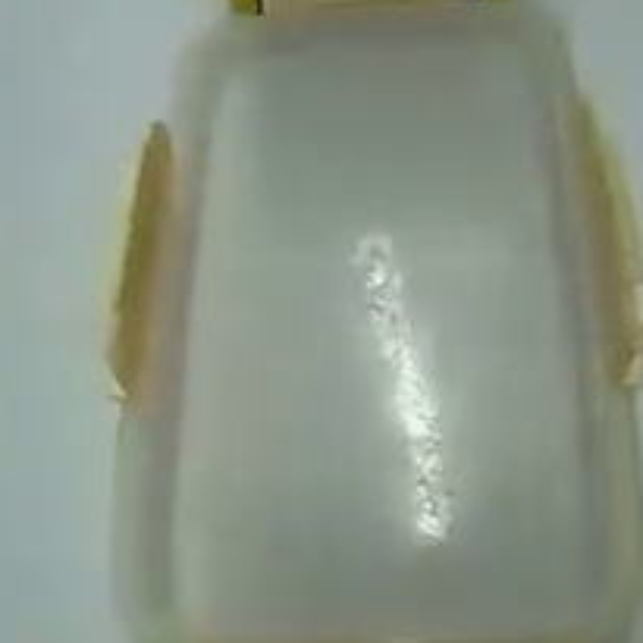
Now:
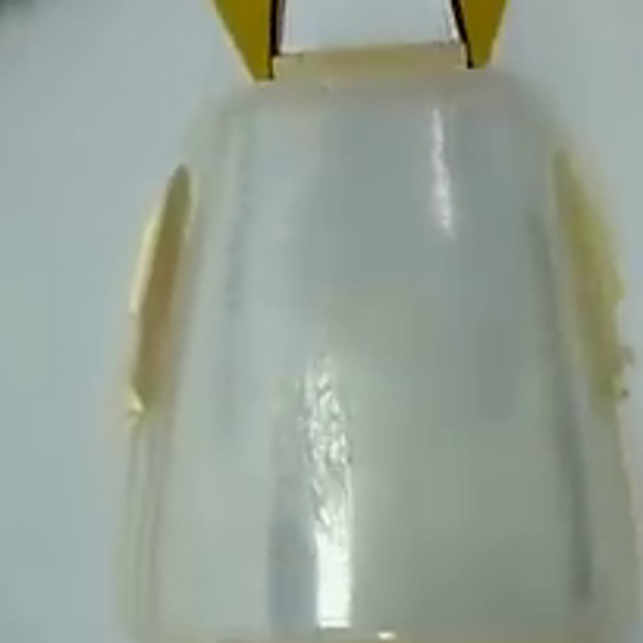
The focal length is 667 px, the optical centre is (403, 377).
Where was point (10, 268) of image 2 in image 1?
out of view
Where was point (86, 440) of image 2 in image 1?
out of view
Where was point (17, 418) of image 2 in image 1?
out of view
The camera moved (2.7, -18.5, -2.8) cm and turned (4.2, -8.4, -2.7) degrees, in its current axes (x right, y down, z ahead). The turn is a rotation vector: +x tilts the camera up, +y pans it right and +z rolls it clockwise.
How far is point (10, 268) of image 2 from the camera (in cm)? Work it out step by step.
Match in image 1: out of view, so can't triangulate
Estimated depth ≈ 32.5 cm
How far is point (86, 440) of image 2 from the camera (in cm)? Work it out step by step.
Match in image 1: out of view, so can't triangulate
Estimated depth ≈ 27.0 cm
